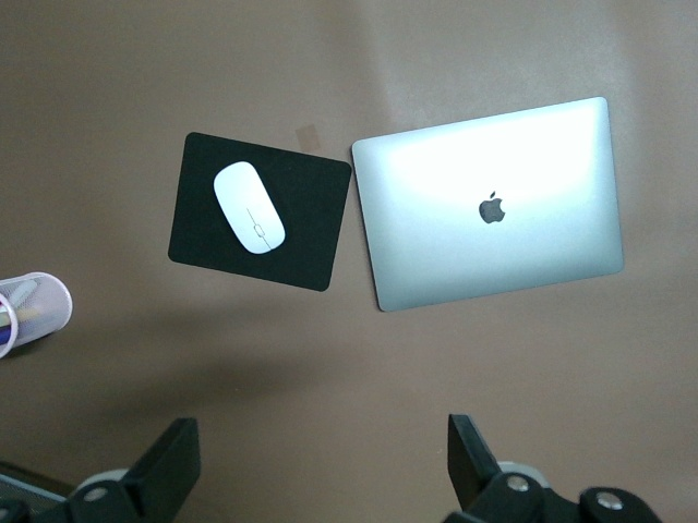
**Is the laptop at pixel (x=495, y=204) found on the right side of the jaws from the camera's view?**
yes

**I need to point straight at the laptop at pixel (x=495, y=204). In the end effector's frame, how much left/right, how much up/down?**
right 18.2 cm / up 10.6 cm

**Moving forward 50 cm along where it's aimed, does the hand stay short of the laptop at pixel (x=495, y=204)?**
no

